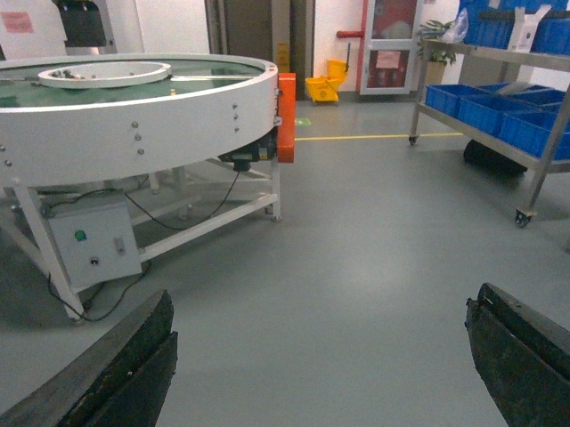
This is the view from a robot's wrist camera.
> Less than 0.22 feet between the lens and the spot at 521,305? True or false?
false
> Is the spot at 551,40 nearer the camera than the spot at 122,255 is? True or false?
false
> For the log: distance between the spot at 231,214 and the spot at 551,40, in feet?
6.8
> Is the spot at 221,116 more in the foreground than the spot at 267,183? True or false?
true
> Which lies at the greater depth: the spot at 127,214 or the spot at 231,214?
spot at 231,214
